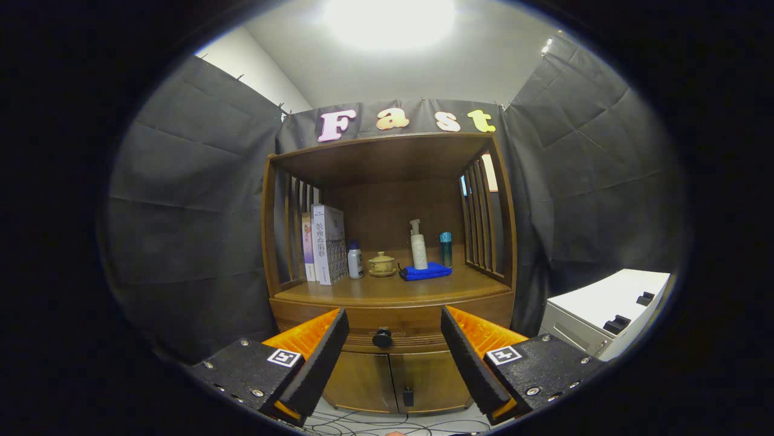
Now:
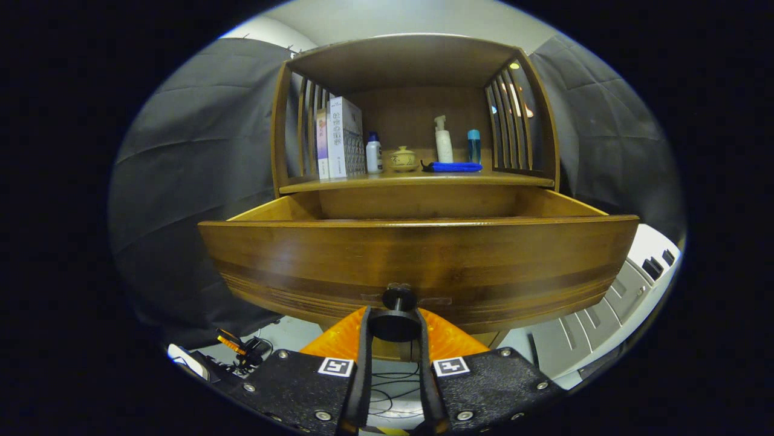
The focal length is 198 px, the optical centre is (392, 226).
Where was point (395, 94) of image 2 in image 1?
[374, 191]
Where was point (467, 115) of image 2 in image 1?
[441, 210]
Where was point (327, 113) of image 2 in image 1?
[311, 220]
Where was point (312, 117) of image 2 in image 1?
[298, 216]
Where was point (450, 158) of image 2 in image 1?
[424, 262]
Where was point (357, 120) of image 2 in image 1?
[338, 225]
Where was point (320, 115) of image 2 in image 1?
[305, 220]
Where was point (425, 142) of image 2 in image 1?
[402, 241]
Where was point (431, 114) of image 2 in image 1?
[407, 213]
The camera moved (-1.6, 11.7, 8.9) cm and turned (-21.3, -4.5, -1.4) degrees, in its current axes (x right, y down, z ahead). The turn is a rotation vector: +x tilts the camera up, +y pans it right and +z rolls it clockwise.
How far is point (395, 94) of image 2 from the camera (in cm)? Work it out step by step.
In image 1: (374, 191)
Lens distortion: too large to triangulate
Depth by eye ≈ 53.6 cm
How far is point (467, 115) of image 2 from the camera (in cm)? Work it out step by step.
In image 1: (441, 210)
Lens distortion: too large to triangulate
Depth by eye ≈ 53.2 cm
